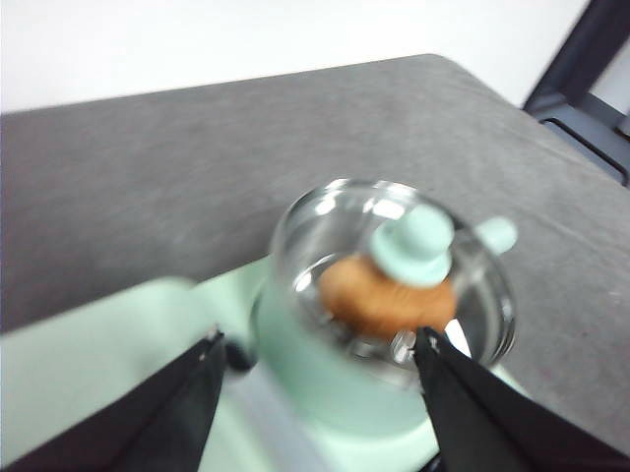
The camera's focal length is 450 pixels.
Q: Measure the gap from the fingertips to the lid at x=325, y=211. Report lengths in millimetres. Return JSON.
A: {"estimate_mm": 197}
